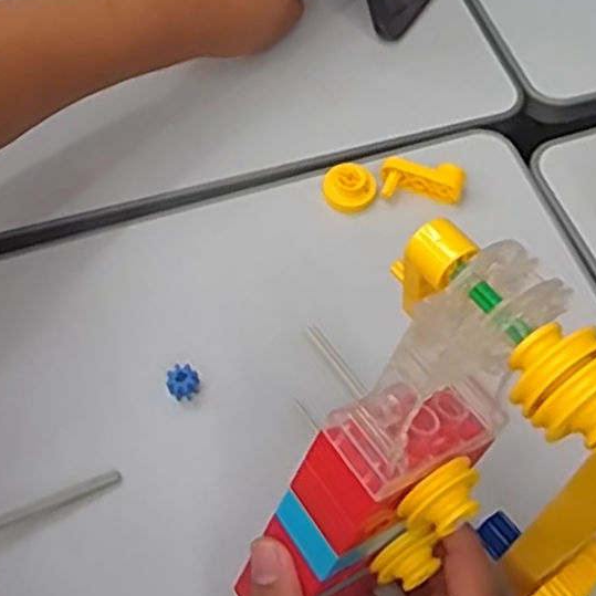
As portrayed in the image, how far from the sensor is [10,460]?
0.426m

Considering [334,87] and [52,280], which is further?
[334,87]

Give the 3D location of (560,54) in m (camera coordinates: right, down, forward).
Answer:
(0.206, -0.192, 0.626)

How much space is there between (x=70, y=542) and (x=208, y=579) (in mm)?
75

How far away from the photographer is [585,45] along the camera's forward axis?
2.095 ft

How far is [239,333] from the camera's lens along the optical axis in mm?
454

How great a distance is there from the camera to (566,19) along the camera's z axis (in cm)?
64.2

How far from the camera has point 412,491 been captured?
28.0 cm

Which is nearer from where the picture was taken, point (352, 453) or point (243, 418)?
point (352, 453)

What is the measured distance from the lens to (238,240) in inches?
18.92

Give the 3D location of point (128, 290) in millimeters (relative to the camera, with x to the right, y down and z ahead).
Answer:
(-101, -5, 467)

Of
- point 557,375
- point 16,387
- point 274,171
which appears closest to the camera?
point 557,375

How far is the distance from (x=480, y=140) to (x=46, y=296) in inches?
11.49

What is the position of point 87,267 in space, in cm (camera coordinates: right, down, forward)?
(-12.8, -1.9, 47.4)

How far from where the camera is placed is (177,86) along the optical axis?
1.782 ft

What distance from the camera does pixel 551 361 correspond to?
8.85 inches

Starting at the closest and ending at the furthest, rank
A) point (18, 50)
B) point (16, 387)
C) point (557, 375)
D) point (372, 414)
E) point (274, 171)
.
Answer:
point (557, 375), point (372, 414), point (18, 50), point (16, 387), point (274, 171)

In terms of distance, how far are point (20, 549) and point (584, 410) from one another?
0.303 meters

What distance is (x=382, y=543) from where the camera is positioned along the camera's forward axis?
324 mm

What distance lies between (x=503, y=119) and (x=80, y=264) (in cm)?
29.6

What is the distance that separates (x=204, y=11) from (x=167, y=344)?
0.202m

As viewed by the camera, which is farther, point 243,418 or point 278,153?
point 278,153

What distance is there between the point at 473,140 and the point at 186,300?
0.214 metres
